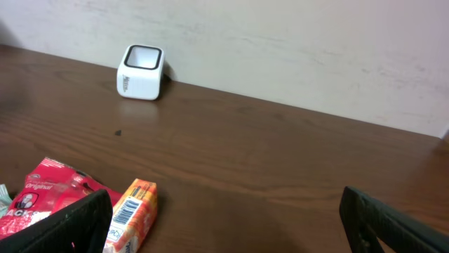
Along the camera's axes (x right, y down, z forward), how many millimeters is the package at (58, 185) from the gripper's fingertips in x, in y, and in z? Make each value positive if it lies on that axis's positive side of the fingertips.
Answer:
(-169, 27, 138)
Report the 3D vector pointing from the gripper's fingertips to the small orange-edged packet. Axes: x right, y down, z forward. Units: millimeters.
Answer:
(-81, 41, 120)
